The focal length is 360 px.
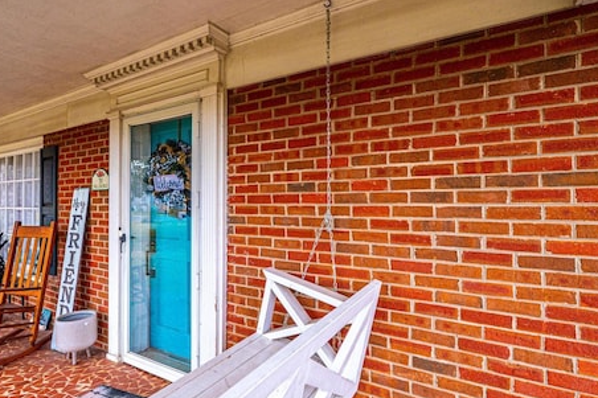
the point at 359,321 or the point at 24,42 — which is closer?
the point at 359,321

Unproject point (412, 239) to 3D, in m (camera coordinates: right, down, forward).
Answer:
(0.59, 0.22, 1.86)

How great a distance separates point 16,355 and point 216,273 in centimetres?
221

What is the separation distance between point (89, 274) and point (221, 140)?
217cm

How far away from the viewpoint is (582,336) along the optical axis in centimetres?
149

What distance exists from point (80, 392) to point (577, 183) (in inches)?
134

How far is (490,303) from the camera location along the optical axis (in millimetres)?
1667

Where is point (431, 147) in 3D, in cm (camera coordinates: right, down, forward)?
(68, -26, 182)

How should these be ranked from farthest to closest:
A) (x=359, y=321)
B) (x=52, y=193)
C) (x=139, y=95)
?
(x=52, y=193), (x=139, y=95), (x=359, y=321)

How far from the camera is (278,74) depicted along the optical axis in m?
2.29

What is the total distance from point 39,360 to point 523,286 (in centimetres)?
385

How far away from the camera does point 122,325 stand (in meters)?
3.18

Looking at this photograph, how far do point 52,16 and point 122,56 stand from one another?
64cm

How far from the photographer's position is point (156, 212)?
304 cm

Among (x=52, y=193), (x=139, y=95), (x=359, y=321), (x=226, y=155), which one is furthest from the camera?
(x=52, y=193)

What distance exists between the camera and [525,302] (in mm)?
1593

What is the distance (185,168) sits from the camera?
2853 millimetres

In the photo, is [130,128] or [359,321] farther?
[130,128]

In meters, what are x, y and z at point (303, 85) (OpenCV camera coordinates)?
(0.03, -0.71, 2.23)

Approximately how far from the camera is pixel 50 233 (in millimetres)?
3564

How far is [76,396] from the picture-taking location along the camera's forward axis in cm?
259

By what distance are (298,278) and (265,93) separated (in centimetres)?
123
